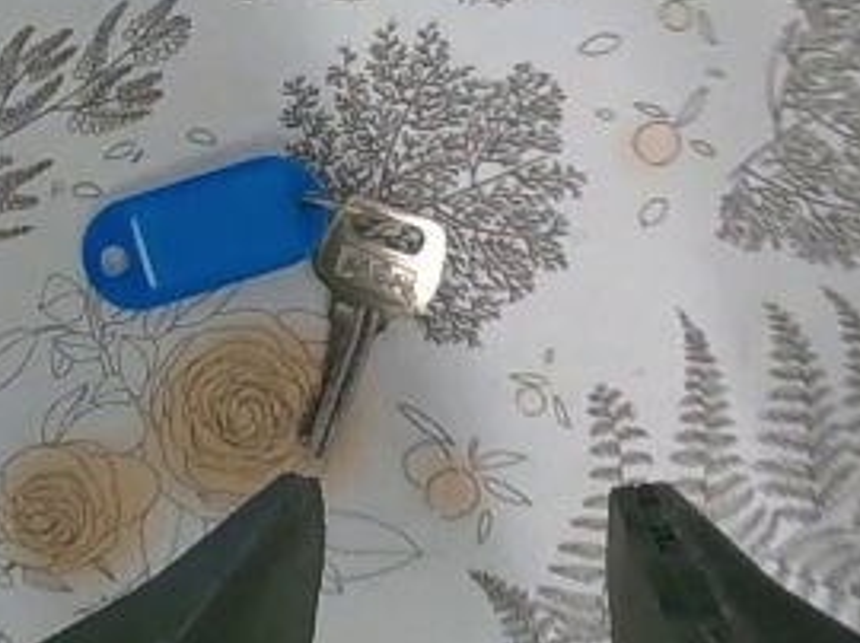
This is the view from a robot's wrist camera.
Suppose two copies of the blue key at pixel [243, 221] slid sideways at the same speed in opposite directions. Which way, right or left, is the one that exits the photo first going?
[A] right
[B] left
B
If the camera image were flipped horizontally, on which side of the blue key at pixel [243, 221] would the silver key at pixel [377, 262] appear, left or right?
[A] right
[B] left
B
